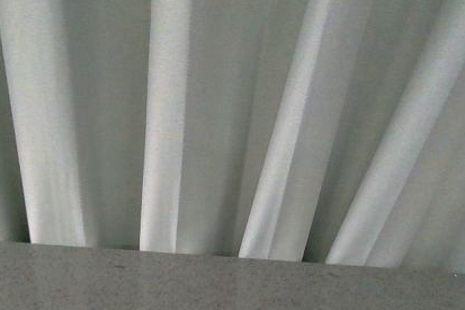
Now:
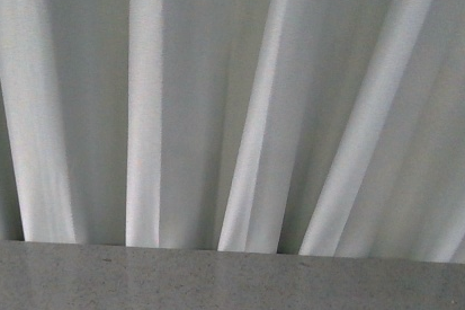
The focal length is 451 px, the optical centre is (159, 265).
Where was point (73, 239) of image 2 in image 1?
[83, 242]
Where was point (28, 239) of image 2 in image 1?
[35, 241]
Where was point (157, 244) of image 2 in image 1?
[173, 248]
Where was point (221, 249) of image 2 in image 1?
[242, 256]
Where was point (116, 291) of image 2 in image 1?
[130, 303]
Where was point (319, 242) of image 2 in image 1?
[349, 250]
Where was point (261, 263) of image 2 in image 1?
[287, 272]
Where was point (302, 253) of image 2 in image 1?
[330, 261]
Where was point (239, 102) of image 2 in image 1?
[269, 96]
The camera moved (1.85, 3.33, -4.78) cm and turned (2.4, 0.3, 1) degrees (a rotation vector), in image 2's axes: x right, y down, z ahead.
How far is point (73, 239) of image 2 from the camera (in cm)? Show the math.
Match in image 1: (83, 242)
Lens distortion: small
With the camera's turn undone = (83, 242) rotated by (-2.4, -0.3, -1) degrees = (80, 262)
Shift in y = 262 - 239 = 23 px
Pixels from centre = 262 - 265 = -3 px
Depth = (focal length * move down - pixels from centre * move ahead) / shift = (451 * 3.33 - (-3) * (-4.78)) / 23 = (1501.83 - 14.34) / 23 = 1487.49 / 23 = 64.7 cm
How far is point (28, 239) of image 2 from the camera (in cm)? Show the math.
Match in image 1: (35, 241)
Lens distortion: small
With the camera's turn undone = (35, 241) rotated by (-2.4, -0.3, -1) degrees = (32, 262)
Shift in y = 262 - 239 = 23 px
Pixels from centre = 262 - 265 = -3 px
Depth = (focal length * move down - pixels from centre * move ahead) / shift = (451 * 3.33 - (-3) * (-4.78)) / 23 = (1501.83 - 14.34) / 23 = 1487.49 / 23 = 64.7 cm
